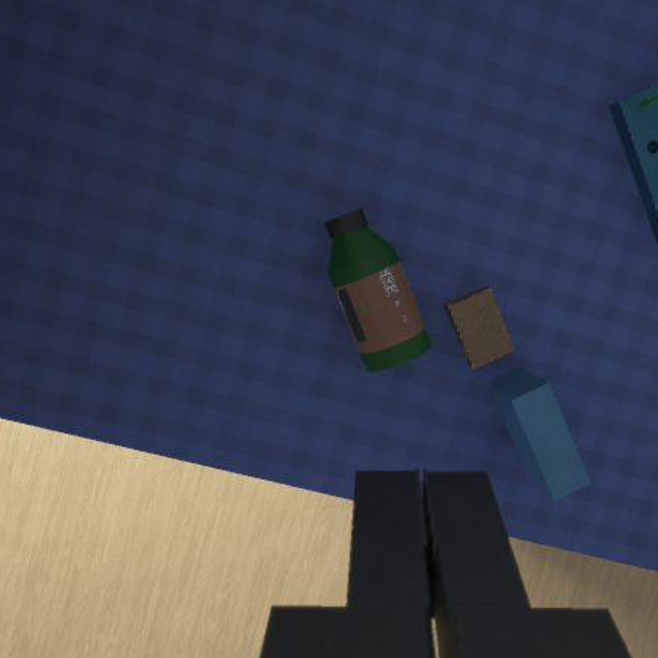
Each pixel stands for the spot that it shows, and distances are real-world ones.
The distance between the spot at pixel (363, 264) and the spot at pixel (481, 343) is 12.1 centimeters.
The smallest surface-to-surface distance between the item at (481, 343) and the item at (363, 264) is 2.5 centimeters.
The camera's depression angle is 82°.
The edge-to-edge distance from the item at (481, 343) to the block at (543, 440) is 1.9 centimeters.
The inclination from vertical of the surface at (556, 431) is 90°.
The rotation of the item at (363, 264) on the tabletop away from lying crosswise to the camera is 68°.
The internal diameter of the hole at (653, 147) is 1.0 centimeters.
